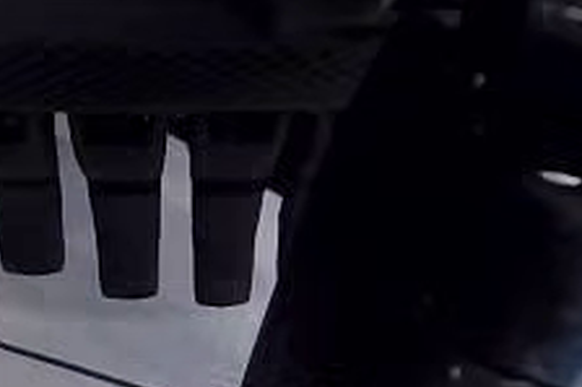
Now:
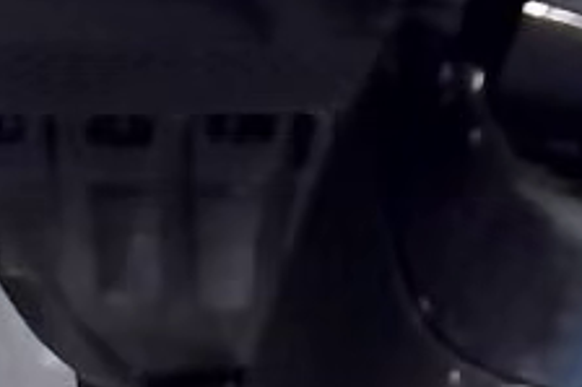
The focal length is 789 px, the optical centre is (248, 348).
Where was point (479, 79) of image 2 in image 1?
on the gripper
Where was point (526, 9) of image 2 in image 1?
on the gripper
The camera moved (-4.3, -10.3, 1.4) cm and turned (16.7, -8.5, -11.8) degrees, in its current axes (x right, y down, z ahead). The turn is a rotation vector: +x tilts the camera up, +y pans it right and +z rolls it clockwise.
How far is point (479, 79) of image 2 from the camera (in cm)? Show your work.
In image 1: it moves with the camera, so can't triangulate
Depth ≈ 4.8 cm
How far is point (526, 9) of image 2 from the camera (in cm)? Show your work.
In image 1: it moves with the camera, so can't triangulate
Depth ≈ 4.7 cm
